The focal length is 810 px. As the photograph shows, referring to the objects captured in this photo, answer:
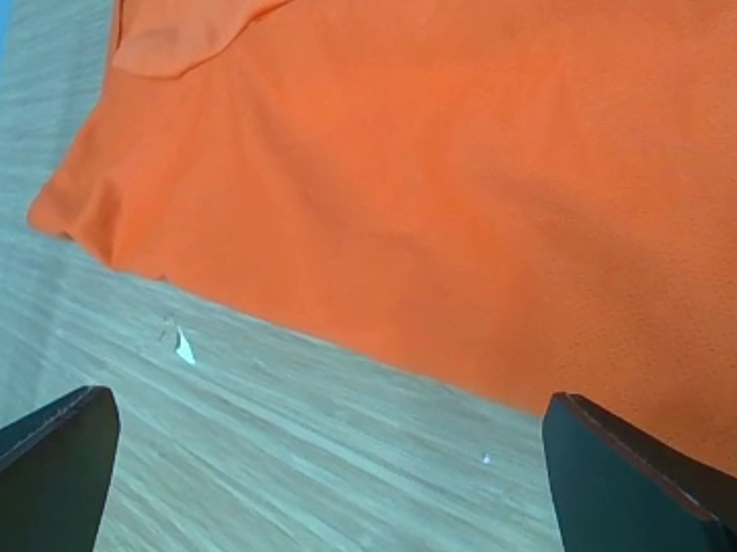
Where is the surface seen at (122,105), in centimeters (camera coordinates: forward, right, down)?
(42.9, -13.2, -9.1)

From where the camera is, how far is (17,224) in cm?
59.5

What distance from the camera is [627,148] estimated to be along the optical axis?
0.647 feet

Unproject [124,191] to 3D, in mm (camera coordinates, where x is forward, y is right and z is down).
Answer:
(407, -124, -43)

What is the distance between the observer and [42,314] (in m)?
0.522

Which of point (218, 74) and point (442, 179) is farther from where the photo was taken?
point (218, 74)

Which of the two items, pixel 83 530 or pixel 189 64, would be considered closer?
pixel 83 530

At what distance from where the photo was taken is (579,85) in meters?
0.210

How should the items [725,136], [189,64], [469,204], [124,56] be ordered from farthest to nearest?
1. [124,56]
2. [189,64]
3. [469,204]
4. [725,136]

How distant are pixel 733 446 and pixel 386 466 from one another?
0.358 ft

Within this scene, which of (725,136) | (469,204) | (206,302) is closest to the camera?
(725,136)

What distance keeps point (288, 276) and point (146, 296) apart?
13.6cm

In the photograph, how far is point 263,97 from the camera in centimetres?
32.3

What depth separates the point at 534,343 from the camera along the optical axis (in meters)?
0.206

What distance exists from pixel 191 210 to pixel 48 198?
140 millimetres

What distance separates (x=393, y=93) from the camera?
265mm

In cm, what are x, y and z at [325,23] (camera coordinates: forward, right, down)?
(28.5, -1.5, -8.8)

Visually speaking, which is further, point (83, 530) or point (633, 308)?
point (633, 308)

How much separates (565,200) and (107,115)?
306 millimetres

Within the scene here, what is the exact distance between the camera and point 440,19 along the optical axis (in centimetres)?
25.1

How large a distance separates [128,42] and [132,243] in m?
0.120

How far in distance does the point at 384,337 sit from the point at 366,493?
1.96 inches

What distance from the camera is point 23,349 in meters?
0.542
